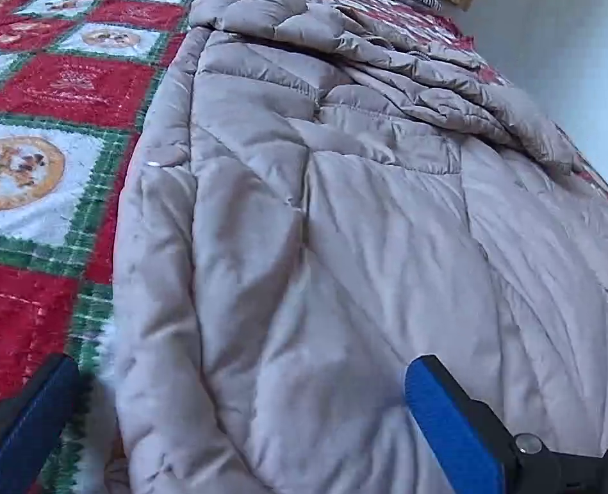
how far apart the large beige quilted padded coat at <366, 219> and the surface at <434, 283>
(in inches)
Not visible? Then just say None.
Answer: About 1.5 inches.
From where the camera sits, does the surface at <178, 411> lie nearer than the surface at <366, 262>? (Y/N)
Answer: Y.
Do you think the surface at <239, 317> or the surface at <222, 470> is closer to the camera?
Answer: The surface at <222, 470>.
